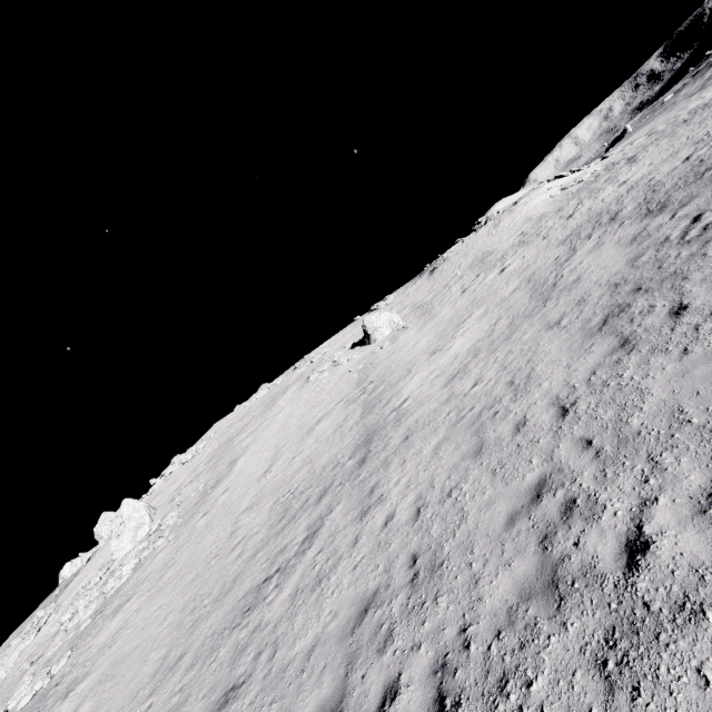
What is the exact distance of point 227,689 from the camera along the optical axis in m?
8.36

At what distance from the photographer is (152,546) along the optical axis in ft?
71.3

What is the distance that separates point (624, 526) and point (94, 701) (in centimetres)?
1789

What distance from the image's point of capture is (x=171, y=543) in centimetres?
2072

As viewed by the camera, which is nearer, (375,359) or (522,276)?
(522,276)

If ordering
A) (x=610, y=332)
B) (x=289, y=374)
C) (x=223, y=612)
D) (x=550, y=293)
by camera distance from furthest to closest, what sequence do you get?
(x=289, y=374) > (x=550, y=293) > (x=223, y=612) > (x=610, y=332)

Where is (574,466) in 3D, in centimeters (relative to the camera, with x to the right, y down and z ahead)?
(388, 196, 632)

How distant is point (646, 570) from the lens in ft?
13.8

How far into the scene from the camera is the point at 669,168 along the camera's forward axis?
16781 mm

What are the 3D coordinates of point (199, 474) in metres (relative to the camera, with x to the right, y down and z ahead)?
(-12.55, 9.51, 28.58)

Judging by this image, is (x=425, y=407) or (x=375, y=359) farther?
(x=375, y=359)

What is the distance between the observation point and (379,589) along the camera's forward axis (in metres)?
7.43

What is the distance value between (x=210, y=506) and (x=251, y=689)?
15.3 m

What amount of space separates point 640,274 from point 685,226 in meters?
2.34

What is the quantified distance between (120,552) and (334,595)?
78.1 feet

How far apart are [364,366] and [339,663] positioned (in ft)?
64.6

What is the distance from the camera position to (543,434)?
7656 mm

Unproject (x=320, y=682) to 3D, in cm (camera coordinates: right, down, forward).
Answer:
(-64, 599, 653)

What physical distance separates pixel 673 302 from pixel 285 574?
12.5 m

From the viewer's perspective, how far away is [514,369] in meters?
11.2

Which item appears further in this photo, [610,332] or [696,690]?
[610,332]

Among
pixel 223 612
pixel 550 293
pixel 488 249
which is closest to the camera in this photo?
pixel 223 612

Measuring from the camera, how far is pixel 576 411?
748cm
